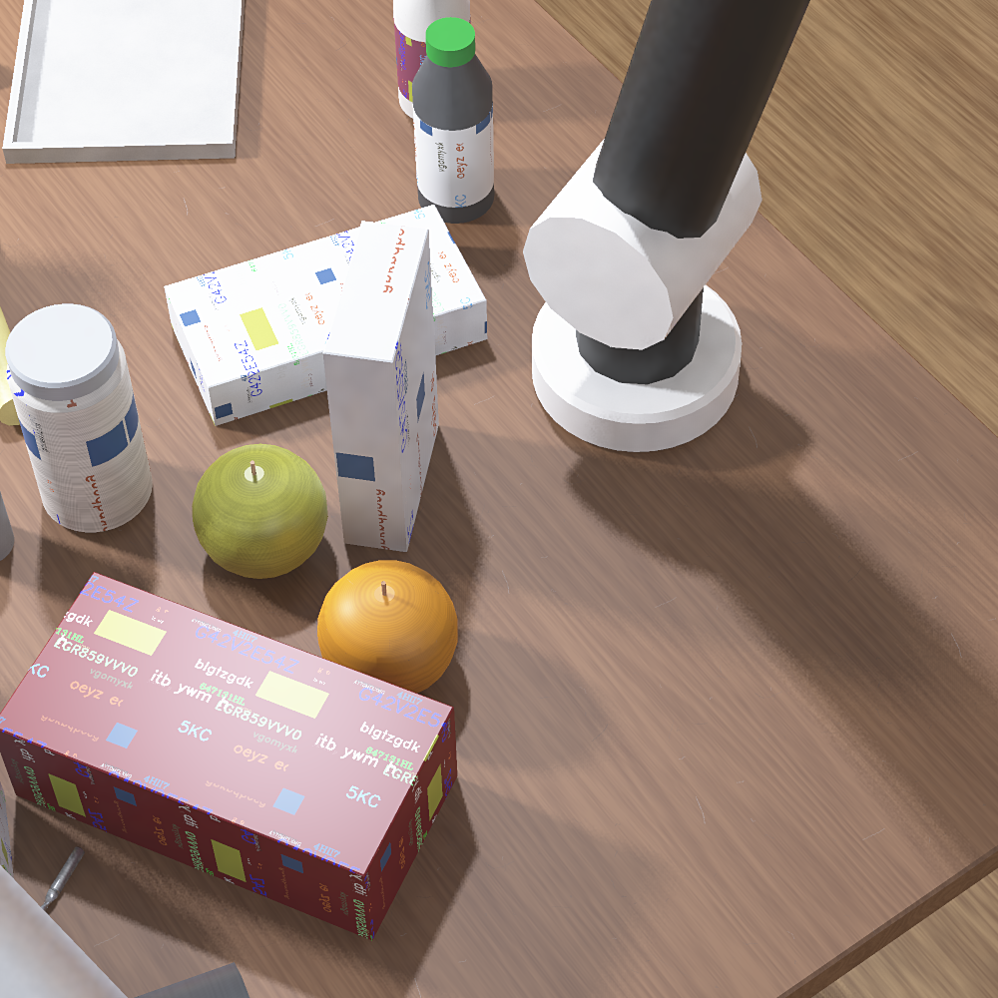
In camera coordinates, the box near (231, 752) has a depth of 1.17 meters.
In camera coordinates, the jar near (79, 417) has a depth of 1.25 meters.
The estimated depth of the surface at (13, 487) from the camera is 1.36 meters.
